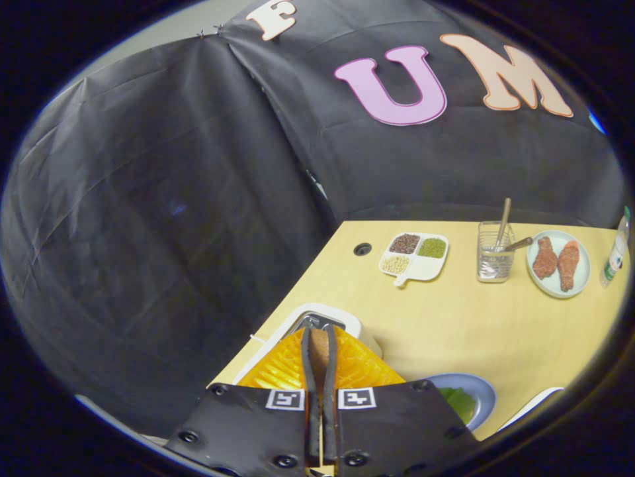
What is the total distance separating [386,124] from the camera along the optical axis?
57.9 centimetres

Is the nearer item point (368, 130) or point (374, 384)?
point (374, 384)

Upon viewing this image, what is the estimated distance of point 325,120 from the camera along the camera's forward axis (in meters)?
0.683

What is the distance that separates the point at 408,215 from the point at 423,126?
1.226ft

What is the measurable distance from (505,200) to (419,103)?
16.80 inches

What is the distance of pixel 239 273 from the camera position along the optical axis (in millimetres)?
692

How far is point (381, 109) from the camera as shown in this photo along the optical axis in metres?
0.547

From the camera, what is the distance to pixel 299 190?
0.856m

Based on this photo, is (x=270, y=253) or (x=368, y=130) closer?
(x=368, y=130)

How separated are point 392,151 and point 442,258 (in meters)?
0.434

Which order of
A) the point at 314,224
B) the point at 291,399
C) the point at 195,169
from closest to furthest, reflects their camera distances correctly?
the point at 291,399, the point at 195,169, the point at 314,224

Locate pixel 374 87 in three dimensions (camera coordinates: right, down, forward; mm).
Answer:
(169, -538, 492)

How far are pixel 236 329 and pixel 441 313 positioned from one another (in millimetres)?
649

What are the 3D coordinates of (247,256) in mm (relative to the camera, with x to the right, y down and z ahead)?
(-242, 70, 714)

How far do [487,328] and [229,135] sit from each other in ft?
3.124

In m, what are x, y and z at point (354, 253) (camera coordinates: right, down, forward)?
(0.107, 0.049, 0.623)

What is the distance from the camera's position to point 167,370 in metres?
0.450

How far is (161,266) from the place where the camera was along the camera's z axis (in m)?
0.512

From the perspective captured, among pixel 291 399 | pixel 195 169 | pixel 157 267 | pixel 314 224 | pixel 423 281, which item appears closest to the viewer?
pixel 291 399

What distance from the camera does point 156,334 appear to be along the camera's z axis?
1.515 feet

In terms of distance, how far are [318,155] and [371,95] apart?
349mm

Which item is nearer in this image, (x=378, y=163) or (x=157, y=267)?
(x=157, y=267)

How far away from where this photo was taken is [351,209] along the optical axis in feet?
2.869
